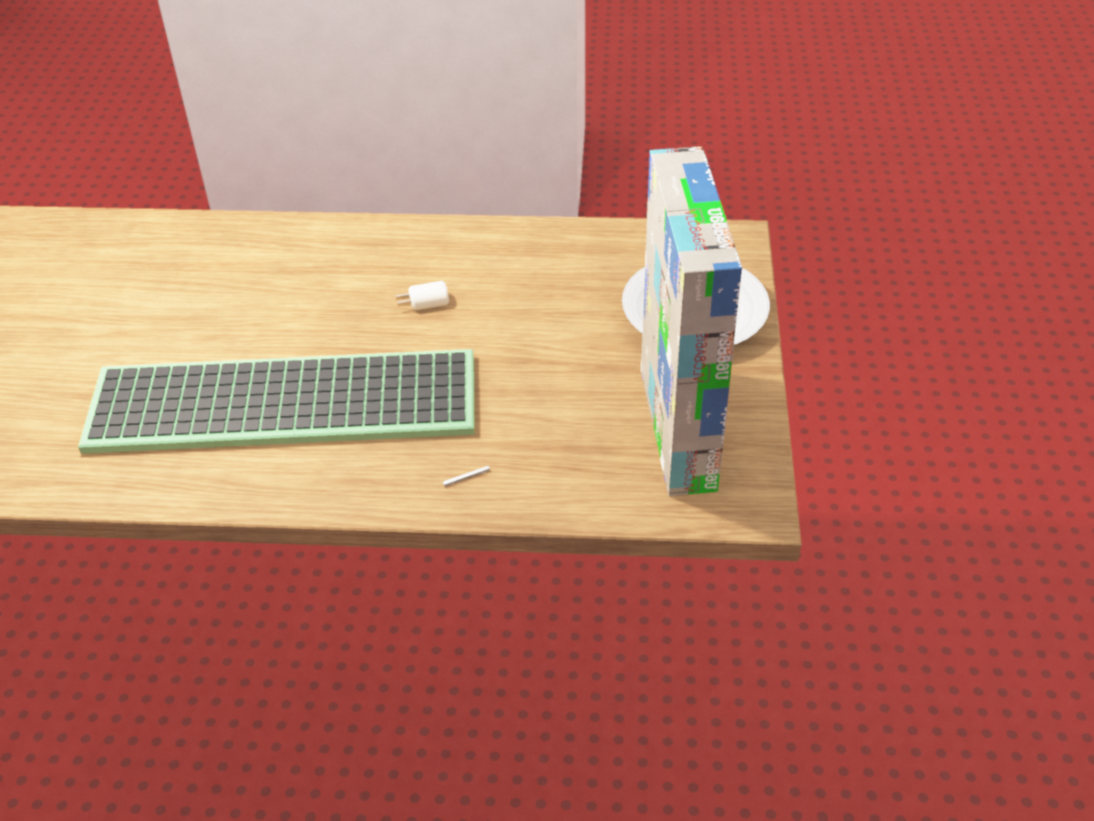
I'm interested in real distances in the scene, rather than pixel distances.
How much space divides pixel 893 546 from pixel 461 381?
112.7cm

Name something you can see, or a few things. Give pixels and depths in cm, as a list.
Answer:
- charger [425, 296]: 156.3 cm

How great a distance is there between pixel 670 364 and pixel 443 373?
31.8cm

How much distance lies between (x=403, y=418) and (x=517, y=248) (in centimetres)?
34.6

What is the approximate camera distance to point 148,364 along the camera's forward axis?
1.52 m

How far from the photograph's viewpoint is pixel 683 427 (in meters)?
1.28

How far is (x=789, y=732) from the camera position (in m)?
2.03

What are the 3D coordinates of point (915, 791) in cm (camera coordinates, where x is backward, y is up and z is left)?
(-195.2, -57.8, -56.0)

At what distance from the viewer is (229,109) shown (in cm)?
282.3

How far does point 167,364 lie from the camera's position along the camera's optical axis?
1497 mm

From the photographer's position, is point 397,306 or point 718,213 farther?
point 397,306

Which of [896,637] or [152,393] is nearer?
[152,393]

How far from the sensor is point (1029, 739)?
6.597ft

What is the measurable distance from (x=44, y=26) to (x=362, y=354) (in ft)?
8.97

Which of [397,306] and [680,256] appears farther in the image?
[397,306]

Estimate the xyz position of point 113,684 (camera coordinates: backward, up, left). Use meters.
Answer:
(-2.117, -0.452, 0.715)

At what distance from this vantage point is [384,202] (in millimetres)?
2975

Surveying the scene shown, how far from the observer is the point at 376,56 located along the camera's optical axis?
2708 millimetres
